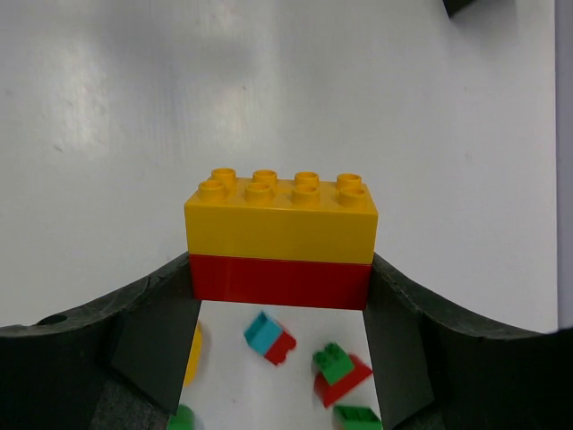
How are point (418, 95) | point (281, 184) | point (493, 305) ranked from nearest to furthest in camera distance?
point (281, 184) → point (418, 95) → point (493, 305)

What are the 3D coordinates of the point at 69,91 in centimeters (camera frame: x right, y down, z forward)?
(-20.0, -10.8, 31.1)

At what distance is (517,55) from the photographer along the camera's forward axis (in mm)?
445

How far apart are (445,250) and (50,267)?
0.42m

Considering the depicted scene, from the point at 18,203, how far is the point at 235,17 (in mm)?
264

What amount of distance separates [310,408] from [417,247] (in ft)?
0.72

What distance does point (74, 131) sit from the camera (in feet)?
1.03

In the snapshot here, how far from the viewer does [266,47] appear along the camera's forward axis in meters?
0.36

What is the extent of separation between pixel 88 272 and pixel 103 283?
1.7 centimetres

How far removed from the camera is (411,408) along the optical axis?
0.08m

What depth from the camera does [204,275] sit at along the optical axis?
127 mm

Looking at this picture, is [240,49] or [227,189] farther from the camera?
[240,49]

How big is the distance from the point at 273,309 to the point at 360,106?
0.787 ft

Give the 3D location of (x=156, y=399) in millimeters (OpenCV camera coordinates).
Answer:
(-38, 52, 97)

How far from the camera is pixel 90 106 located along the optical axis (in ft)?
1.04

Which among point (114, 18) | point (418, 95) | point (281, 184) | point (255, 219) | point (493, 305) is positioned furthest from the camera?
point (493, 305)

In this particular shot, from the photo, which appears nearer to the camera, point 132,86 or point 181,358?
point 181,358

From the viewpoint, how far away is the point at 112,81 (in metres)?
0.32

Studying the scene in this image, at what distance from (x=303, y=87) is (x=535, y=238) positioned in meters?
0.37

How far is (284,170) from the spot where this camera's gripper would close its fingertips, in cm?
22.7

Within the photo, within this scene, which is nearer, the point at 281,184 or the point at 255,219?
the point at 255,219

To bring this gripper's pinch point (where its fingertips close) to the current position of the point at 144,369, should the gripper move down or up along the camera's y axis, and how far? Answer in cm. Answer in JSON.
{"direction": "down", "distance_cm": 2.2}

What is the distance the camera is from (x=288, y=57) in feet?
1.19

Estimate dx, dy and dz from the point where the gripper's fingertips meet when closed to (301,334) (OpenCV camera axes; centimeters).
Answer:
(1.4, 11.3, 23.1)

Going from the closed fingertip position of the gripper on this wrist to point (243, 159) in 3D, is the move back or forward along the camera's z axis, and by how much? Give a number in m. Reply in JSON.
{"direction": "forward", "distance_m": 0.206}

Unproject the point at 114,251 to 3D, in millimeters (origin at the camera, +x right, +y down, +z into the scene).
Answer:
(-167, 36, 327)

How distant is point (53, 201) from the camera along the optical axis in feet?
1.02
